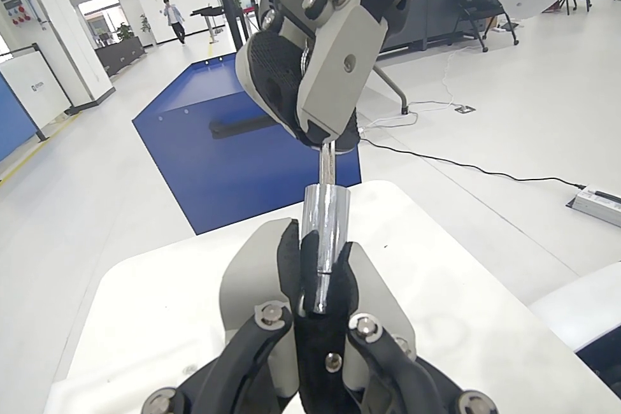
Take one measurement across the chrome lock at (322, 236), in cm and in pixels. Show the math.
True size: about 6.9 cm
Endpoints: (318, 312), (329, 142)
Size in the image = sqrt((329 - 318)^2 + (312 - 142)^2) = 170 px
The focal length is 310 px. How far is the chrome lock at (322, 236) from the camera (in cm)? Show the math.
Depth = focal length * true size / size in the image = 310 * 6.9 / 170 = 12.6 cm
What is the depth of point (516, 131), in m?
1.989
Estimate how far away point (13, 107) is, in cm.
369.6
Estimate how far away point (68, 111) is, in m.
4.972
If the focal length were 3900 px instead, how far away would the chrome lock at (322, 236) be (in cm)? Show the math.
Depth = focal length * true size / size in the image = 3900 * 6.9 / 170 = 158.3 cm
